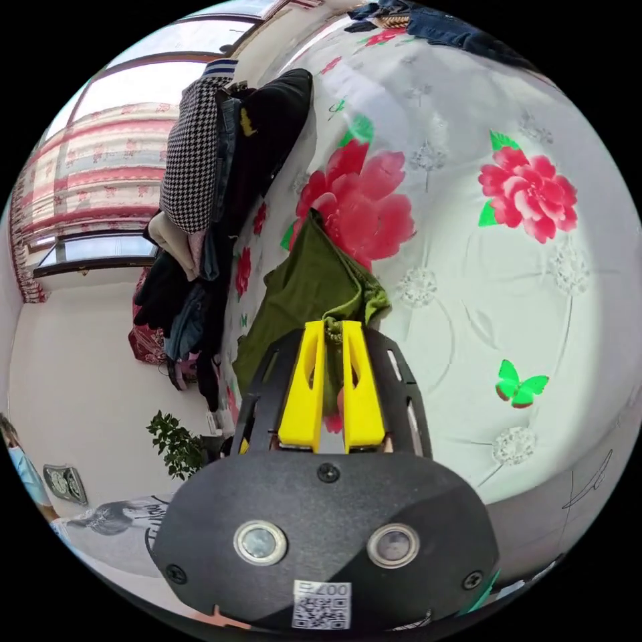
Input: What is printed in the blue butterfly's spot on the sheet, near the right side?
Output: The butterfly printed on the right side of the sheet is green, not blue.
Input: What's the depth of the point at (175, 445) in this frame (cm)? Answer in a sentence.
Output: I'd estimate 74.7 cm.
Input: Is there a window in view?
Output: Yes, there is a window at the upper left.
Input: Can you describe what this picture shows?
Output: A fisheye view shows a black gripper with yellow fingers at a green piece of fabric on a white floral sheet, with a pile of clothes, a window and a leafy plant off to the left.
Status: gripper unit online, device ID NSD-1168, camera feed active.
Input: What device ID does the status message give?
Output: NSD-1168
